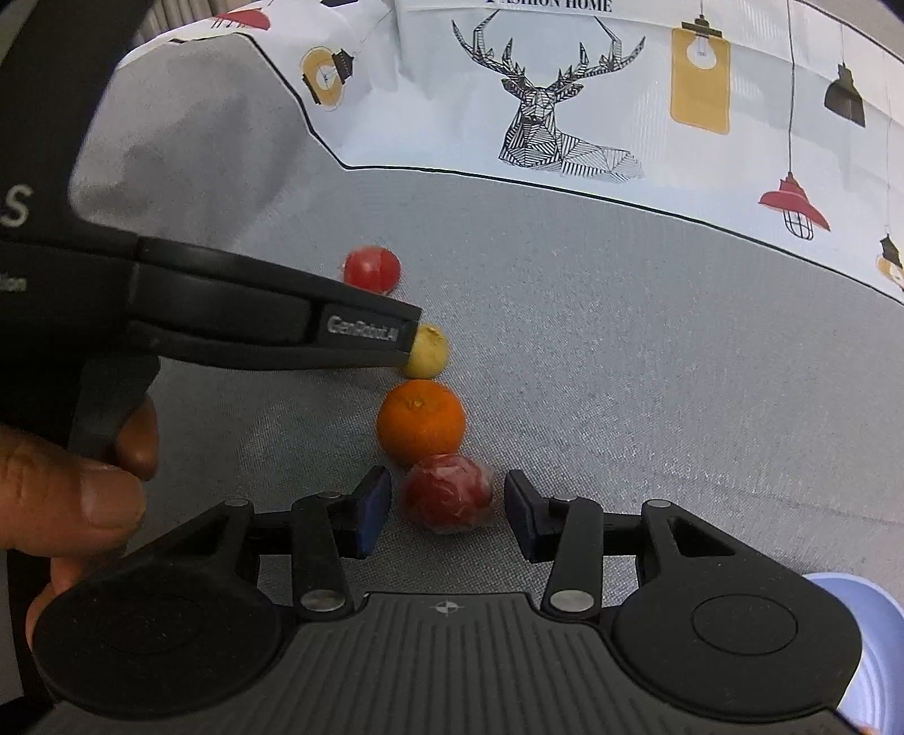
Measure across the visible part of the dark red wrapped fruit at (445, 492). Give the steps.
Physical size ≈ 2.9 cm
Edges: (442, 454), (450, 532)
Size in pixels = √((450 - 442)² + (532 - 454)²) = 78 px
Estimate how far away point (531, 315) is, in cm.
22.3
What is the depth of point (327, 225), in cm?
28.7
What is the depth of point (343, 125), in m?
0.341
